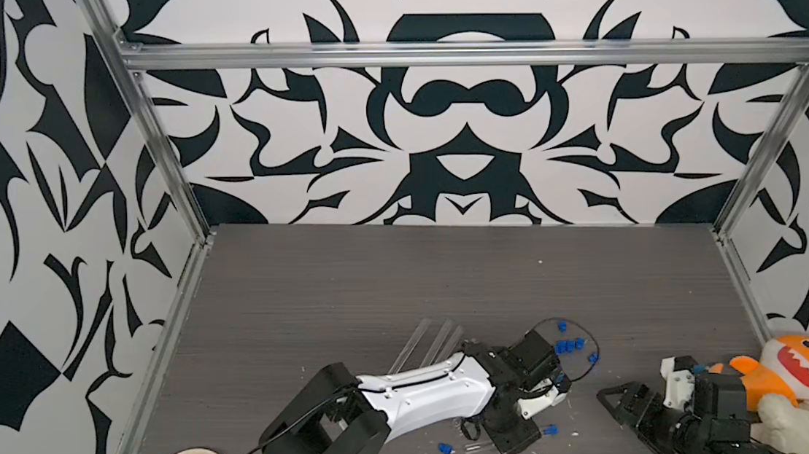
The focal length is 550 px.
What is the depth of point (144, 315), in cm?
104.7
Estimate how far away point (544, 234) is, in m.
1.276
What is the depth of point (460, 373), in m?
0.630
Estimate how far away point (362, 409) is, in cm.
53.3
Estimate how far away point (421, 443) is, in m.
0.920
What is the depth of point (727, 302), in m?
1.169
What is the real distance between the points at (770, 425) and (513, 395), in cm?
44.6
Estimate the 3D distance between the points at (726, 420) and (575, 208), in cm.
65.8
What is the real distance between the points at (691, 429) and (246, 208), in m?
0.997
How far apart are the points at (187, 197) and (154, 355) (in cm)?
34.1
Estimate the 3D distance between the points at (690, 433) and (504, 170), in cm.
65.2
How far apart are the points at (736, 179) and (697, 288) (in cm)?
26.1
